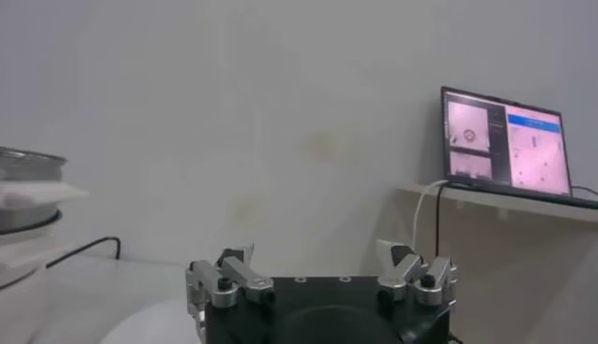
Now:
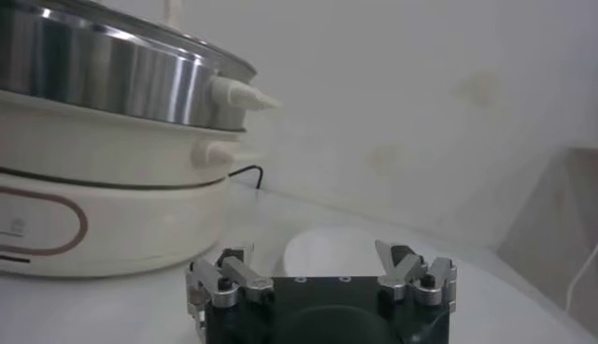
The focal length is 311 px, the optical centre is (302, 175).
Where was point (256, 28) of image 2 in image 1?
[101, 97]
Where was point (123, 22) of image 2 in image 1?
out of view
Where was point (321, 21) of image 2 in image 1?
[170, 89]
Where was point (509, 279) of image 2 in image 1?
hidden
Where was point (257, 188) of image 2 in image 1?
[116, 258]
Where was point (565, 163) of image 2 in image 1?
[393, 200]
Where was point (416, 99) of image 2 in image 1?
[266, 157]
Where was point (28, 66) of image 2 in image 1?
out of view
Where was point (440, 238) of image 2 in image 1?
hidden
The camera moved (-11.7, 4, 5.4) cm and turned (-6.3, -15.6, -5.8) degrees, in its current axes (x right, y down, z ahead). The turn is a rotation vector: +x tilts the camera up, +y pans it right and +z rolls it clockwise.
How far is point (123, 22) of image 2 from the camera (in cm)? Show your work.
In image 1: out of view, so can't triangulate
Depth ≈ 22.9 cm
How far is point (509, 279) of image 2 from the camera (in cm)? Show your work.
In image 1: hidden, so can't triangulate
Depth ≈ 54.9 cm
